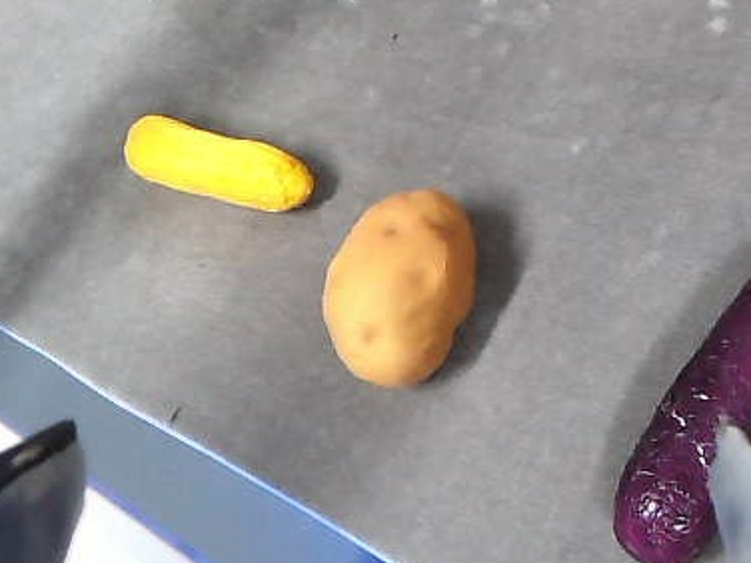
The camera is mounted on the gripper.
To put the yellow corn cob at <220, 162> at the image centre by sliding the object itself, should it move right or left?
[A] right [B] left
Answer: [A] right
Relative to the yellow corn cob at <220, 162>, is steering to the left a move away from or toward it?
[A] away from [B] toward
Answer: [B] toward
